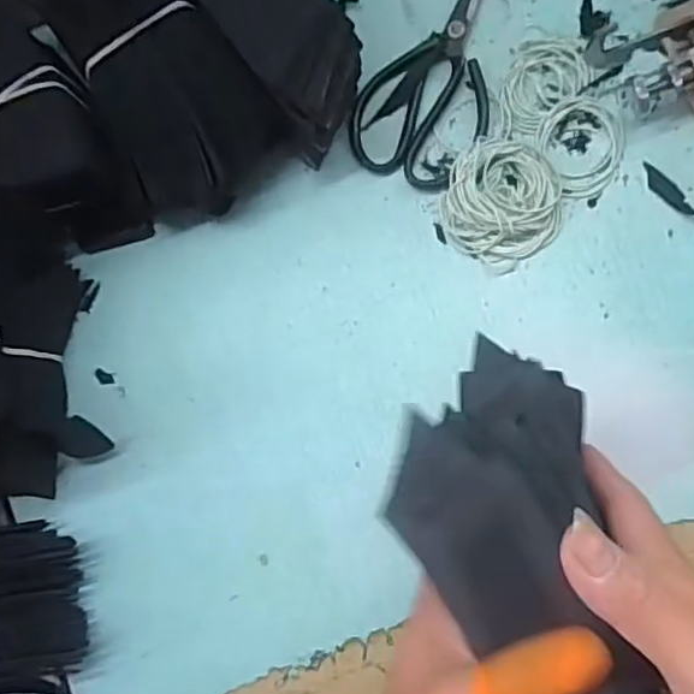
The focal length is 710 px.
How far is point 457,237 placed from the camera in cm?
46.9

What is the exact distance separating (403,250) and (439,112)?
0.318 ft

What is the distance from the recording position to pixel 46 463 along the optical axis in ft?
1.57

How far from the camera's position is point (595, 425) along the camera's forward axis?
44.5cm

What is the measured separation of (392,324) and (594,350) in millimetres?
133

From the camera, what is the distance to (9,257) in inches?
18.18

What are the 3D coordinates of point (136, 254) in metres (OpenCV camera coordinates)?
(-0.145, -0.064, 0.507)

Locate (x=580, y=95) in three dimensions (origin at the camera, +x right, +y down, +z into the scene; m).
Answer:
(0.154, -0.166, 0.456)

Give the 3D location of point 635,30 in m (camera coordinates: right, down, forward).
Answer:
(0.193, -0.211, 0.457)

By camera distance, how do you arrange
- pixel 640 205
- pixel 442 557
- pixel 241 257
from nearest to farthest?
pixel 442 557, pixel 640 205, pixel 241 257

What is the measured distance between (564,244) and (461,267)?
0.228ft

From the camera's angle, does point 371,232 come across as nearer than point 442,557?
No

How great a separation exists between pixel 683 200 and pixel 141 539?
1.387ft

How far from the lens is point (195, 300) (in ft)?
1.65

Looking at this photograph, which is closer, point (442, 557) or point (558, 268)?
point (442, 557)

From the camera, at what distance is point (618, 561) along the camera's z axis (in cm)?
20.8

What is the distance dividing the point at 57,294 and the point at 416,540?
13.07 inches

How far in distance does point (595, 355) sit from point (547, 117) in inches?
6.34

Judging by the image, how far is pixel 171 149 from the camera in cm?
44.1

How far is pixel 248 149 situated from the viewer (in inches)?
17.72

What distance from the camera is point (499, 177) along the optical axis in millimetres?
454

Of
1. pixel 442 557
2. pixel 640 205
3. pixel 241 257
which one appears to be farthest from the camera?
pixel 241 257

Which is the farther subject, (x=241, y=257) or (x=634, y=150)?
(x=241, y=257)
